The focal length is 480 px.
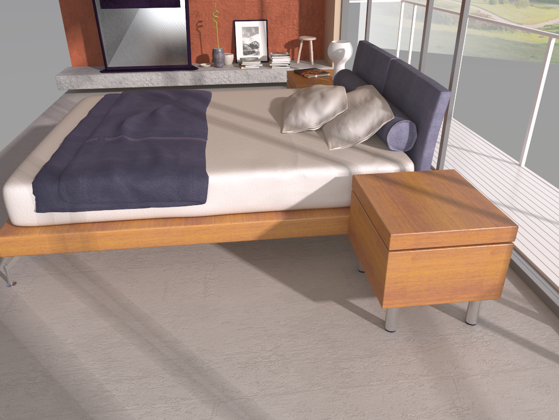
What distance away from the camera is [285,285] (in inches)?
104

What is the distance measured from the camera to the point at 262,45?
22.0 ft

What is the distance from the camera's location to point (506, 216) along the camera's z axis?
2.13 m

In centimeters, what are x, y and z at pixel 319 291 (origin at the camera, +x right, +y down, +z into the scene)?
(21, 43, 258)

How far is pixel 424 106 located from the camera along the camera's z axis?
9.02ft

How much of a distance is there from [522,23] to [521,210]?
65.0 ft

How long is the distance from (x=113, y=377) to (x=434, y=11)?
74.2 feet

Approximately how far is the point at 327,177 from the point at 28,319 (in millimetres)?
1682

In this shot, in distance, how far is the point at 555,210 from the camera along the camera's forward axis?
322cm

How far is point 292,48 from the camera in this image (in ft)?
22.4

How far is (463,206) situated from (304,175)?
833 mm

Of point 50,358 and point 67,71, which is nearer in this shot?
point 50,358

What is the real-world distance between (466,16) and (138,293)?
2700 millimetres

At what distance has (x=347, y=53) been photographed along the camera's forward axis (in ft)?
14.0

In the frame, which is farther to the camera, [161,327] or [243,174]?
[243,174]

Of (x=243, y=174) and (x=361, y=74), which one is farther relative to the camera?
(x=361, y=74)

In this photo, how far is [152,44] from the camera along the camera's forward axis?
6.15 metres

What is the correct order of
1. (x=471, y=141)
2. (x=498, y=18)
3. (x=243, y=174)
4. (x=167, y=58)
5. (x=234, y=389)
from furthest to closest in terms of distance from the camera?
(x=498, y=18) > (x=167, y=58) > (x=471, y=141) > (x=243, y=174) > (x=234, y=389)

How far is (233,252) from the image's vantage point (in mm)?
2923

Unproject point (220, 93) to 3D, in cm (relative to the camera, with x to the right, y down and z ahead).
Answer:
(-50, -97, 405)

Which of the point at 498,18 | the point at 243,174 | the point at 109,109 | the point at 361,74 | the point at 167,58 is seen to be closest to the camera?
the point at 243,174

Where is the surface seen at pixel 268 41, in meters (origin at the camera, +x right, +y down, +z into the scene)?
(-0.16, -2.35, 6.75)

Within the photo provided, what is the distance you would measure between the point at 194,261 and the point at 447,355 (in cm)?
147
